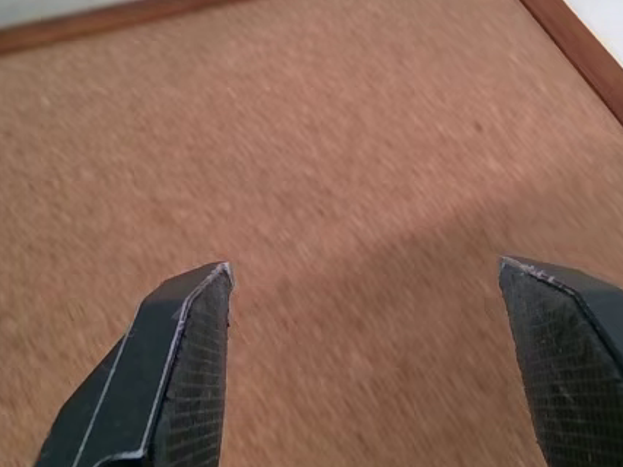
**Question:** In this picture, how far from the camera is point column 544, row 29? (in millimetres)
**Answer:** 271 millimetres

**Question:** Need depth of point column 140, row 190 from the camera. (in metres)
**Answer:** 0.218 metres

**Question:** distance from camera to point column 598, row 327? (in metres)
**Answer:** 0.069 metres

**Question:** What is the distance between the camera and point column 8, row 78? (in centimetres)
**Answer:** 26.1 centimetres

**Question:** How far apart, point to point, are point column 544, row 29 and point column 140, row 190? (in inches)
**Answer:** 7.8 inches

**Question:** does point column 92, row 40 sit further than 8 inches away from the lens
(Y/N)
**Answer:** Y

